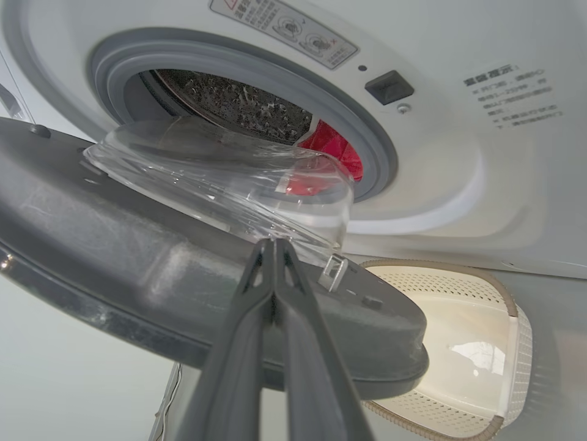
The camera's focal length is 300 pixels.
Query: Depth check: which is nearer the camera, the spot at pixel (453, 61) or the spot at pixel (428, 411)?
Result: the spot at pixel (453, 61)
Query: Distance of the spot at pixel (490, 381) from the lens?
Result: 45.8 cm
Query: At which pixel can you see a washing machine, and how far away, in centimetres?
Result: (512, 153), 19.8 cm
